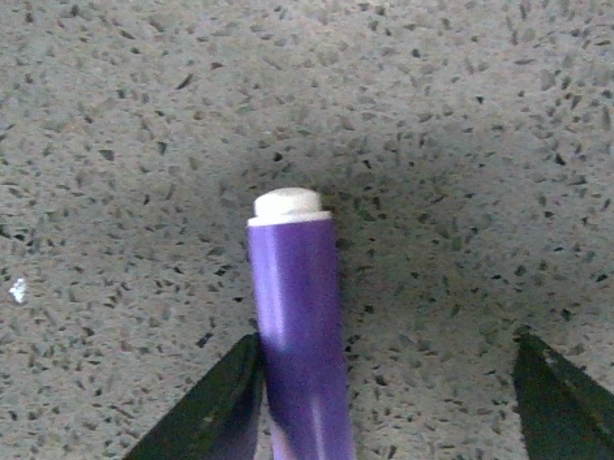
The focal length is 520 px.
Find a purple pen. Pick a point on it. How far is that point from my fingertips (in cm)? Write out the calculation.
Where the fingertips would meet: at (381, 357), depth ≈ 10.2 cm
Purple pen: at (291, 230), depth ≈ 9.1 cm
Ahead = object depth - fingertip depth = 9.1 - 10.2 = -1.1 cm
Right of the fingertips ≈ -1.7 cm
Down from the fingertips ≈ -2.4 cm
Straight-line distance = √(ahead² + right² + down²) = √((-1.1)² + (-1.7)² + (-2.4)²) = 3.1 cm
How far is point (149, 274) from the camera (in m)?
0.107
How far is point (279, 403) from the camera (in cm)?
9.6
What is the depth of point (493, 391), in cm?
10.5
